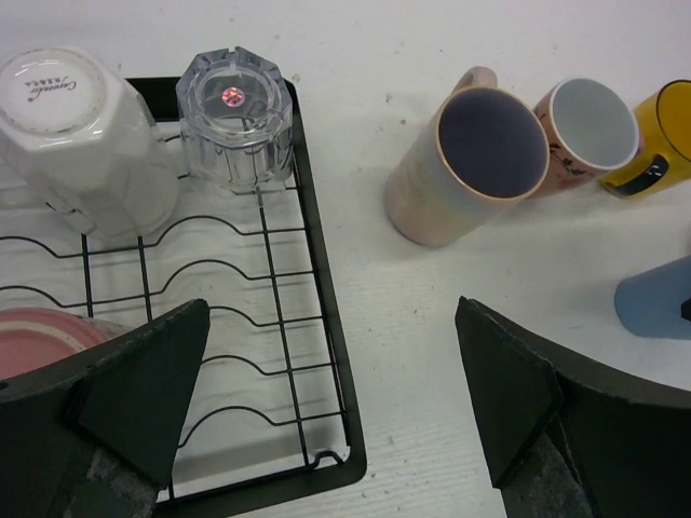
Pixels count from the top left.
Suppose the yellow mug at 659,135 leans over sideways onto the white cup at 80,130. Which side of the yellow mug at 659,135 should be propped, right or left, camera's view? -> left
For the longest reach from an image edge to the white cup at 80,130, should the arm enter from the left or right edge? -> right
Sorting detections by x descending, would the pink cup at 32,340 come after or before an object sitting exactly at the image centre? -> after
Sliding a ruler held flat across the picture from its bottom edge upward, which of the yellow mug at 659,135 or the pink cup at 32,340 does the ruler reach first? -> the pink cup
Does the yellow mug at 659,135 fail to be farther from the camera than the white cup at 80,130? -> no
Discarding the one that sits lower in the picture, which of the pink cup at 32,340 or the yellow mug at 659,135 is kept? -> the yellow mug
